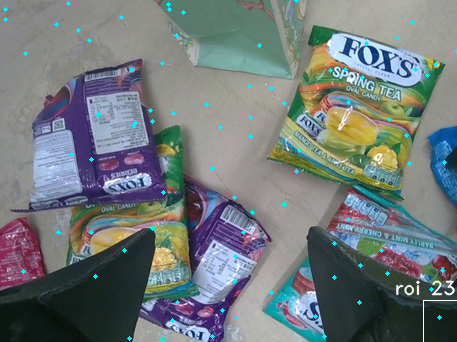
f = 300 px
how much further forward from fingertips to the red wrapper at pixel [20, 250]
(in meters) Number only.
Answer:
0.08
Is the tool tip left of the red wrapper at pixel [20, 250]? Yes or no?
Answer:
no
